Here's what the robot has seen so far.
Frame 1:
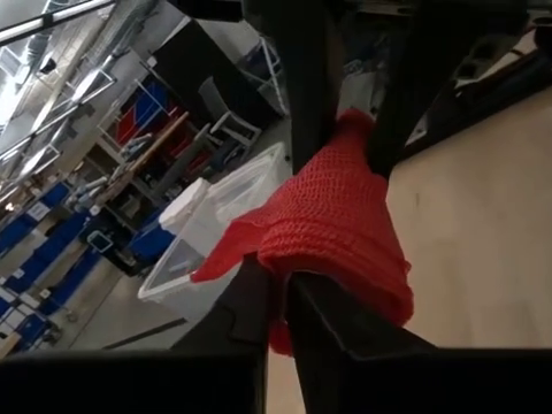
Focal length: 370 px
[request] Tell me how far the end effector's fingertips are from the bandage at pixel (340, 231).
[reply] 2.4 cm.
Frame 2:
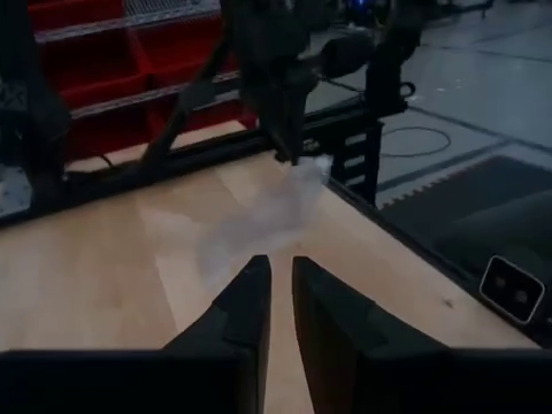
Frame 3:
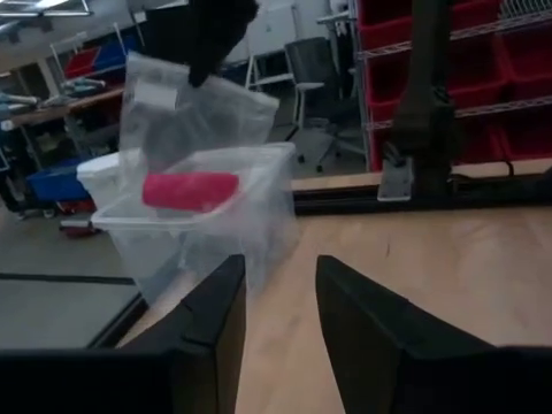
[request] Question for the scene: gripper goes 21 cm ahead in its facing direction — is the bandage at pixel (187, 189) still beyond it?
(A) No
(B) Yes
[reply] B
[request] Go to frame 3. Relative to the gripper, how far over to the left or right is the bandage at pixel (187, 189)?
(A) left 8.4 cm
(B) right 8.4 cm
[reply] A
